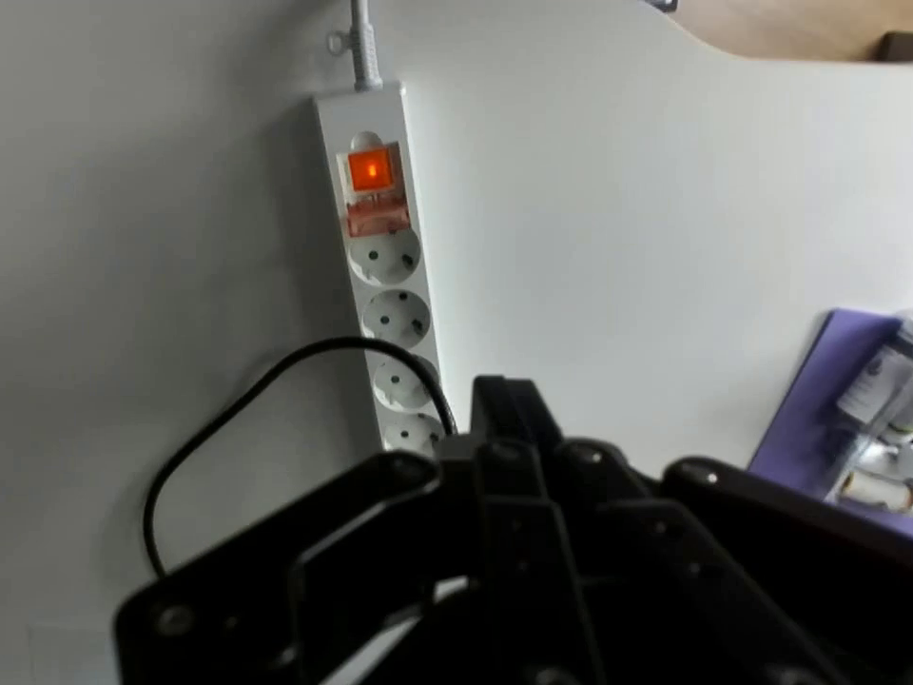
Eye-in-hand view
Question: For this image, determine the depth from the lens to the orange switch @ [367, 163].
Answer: I'd estimate 37.4 cm.

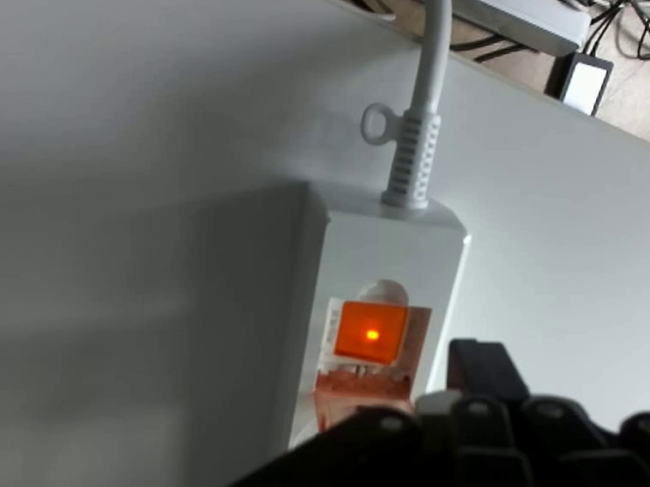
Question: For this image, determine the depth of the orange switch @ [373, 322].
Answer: I'd estimate 20.4 cm.

